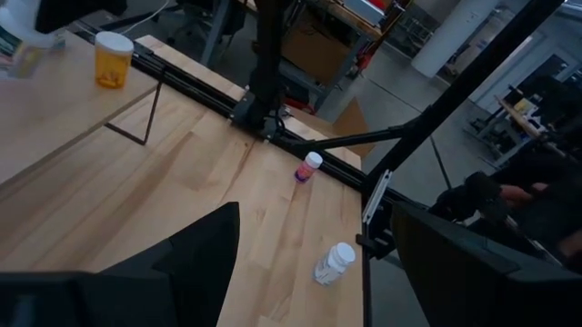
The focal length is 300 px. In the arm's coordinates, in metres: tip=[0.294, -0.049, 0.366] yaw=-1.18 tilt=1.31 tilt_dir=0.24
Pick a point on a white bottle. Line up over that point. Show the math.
White bottle: at (332, 264)
Going straight down, the gripper lands: below the image
Offset right in the image ≈ 0.238 m
Offset up in the image ≈ 0.237 m
Image right, in the arm's axes = (cos(yaw), sin(yaw)) = (cos(-1.18), sin(-1.18)) = (0.381, -0.925)
Image up, in the arm's axes = (-sin(yaw), cos(yaw)) = (0.925, 0.381)
Move = offset right × image right + offset up × image up = 0.238 × (0.381, -0.925) + 0.237 × (0.925, 0.381) = (0.310, -0.130) m
New position = tip + move = (0.294, -0.049) + (0.310, -0.130) = (0.604, -0.179) m
Distance to move = √(0.310² + (-0.130)²) = 0.336 m
Lined up before the move (within 0.02 m)? 0.336 ≥ 0.02, so no
